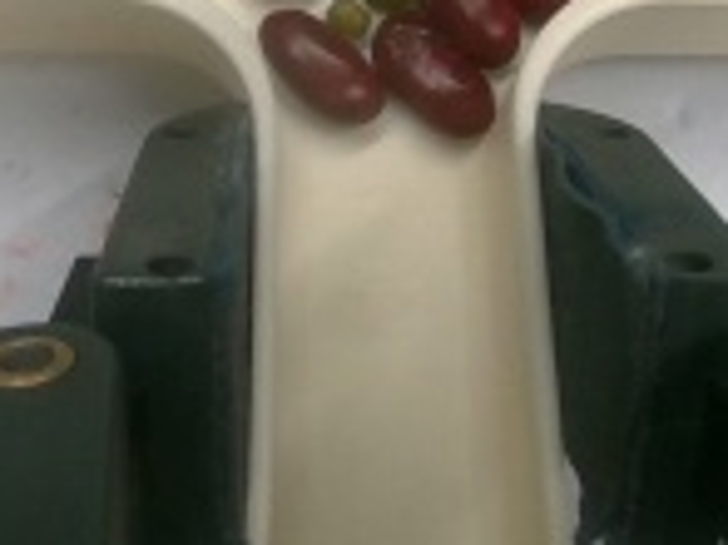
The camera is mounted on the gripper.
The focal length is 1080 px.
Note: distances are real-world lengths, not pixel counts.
Pixel (393, 359) and pixel (156, 369) sit about 39 mm from each other.
As for pixel (156, 369) and pixel (52, 96), the farther away is pixel (52, 96).
The distance between the camera and pixel (685, 314) comes out to 61 mm.
In camera coordinates, pixel (368, 468) has a depth of 97 mm.
Pixel (146, 334) and pixel (393, 359) differ in depth, and the closer of them is pixel (146, 334).
Seen from the camera, pixel (710, 71) lies at a depth of 119 mm.
Pixel (685, 314) and pixel (52, 96) are 77 mm apart.
The distance separating pixel (146, 334) and pixel (710, 71) is roughly 81 mm.
